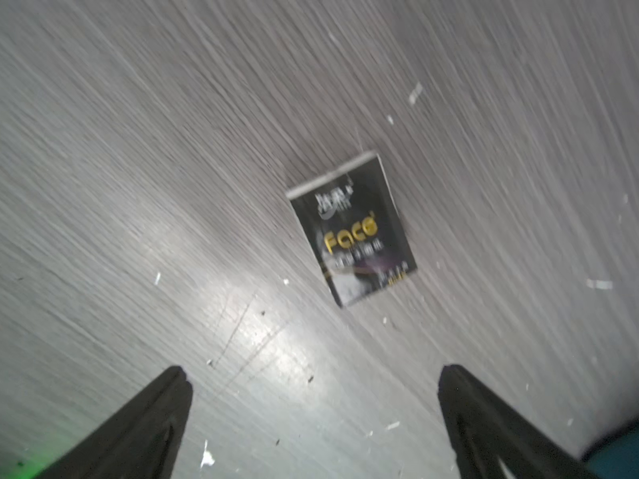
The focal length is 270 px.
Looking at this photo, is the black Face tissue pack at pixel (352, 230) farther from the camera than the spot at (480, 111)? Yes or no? No.
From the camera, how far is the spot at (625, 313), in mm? 207 millimetres.
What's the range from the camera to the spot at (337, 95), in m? 0.134 metres.
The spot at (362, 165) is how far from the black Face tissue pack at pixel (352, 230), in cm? 2.9 centimetres.
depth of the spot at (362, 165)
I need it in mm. 123 millimetres.
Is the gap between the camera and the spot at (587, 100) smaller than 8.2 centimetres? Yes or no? No.
